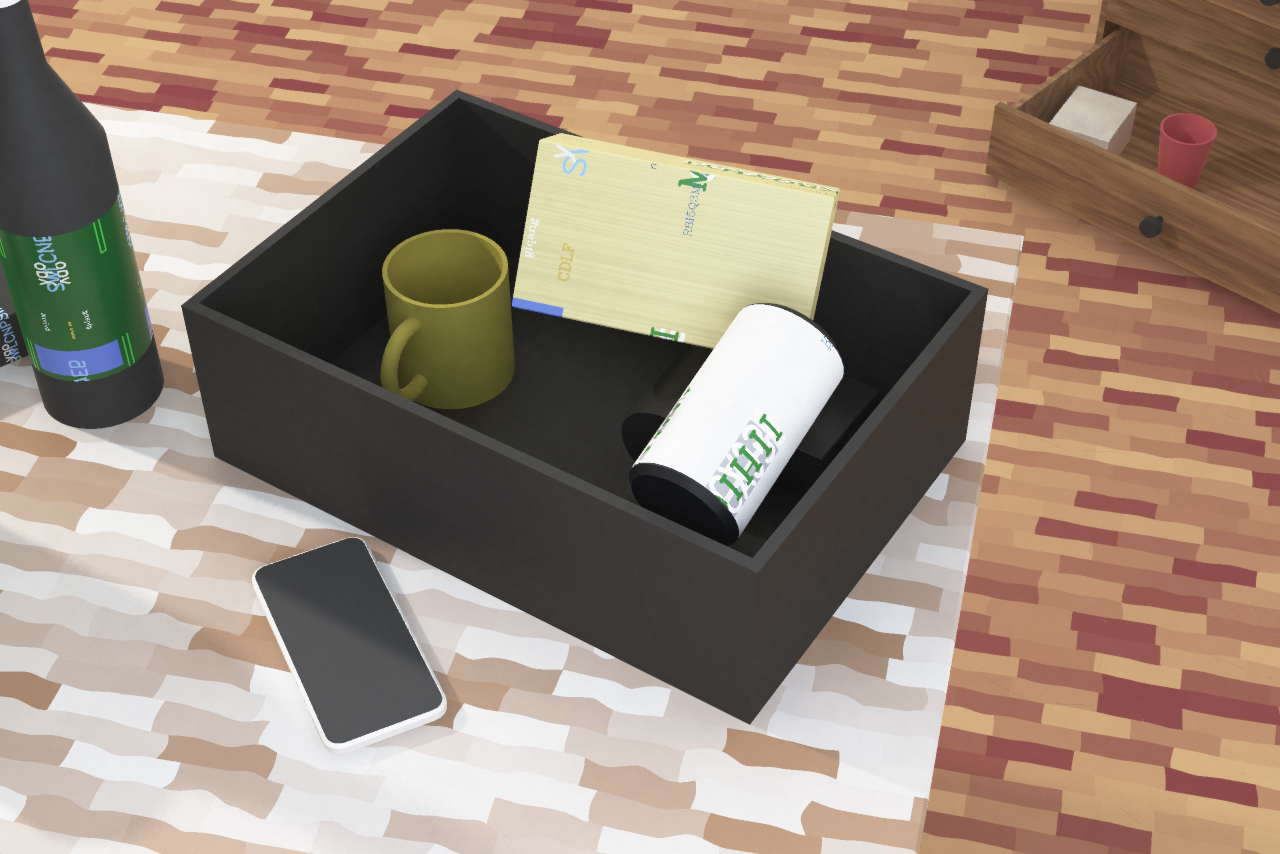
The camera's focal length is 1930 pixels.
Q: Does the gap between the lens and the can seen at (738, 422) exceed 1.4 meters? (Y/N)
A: N
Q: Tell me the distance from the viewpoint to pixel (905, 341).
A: approximately 1.152 meters
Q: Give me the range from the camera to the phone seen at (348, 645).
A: approximately 1.056 meters
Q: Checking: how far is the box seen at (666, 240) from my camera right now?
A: approximately 1.067 meters
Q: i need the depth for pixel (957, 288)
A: approximately 1.104 meters
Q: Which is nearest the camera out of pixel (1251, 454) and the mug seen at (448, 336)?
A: the mug seen at (448, 336)
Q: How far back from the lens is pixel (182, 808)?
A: approximately 0.989 meters
